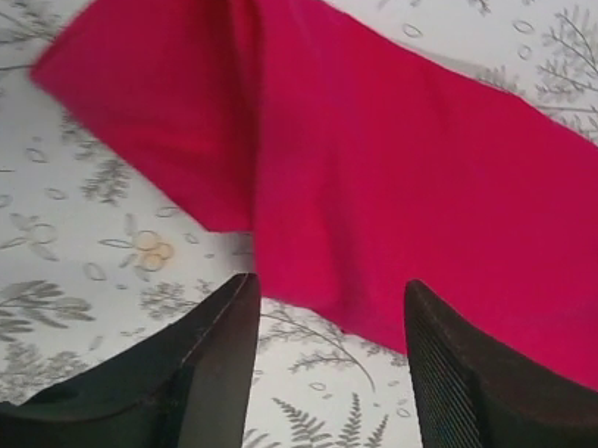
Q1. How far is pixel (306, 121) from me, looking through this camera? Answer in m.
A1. 0.193 meters

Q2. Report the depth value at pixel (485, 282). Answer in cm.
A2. 25.6 centimeters

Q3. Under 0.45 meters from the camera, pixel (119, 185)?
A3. yes

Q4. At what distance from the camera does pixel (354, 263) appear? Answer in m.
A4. 0.229 meters

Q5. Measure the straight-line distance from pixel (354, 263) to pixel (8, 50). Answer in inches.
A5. 5.6 inches

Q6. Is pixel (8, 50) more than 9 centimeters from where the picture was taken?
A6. yes

